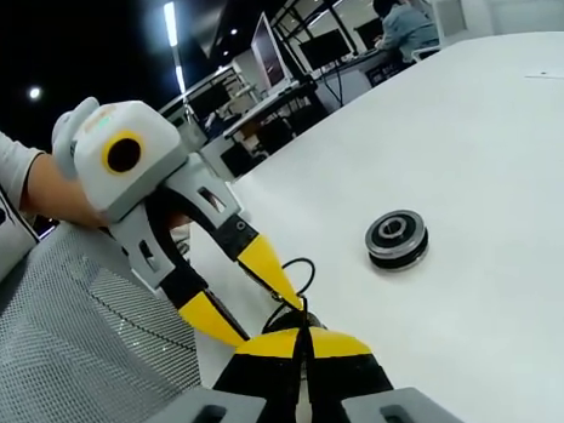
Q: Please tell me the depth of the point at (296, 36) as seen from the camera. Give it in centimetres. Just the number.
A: 410.5
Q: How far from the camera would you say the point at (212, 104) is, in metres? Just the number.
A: 3.243
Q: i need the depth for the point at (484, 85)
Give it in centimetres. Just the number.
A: 28.0
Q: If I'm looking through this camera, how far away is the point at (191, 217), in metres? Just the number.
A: 0.175
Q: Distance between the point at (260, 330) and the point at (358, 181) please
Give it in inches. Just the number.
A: 7.3
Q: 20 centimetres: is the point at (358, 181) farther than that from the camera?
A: yes
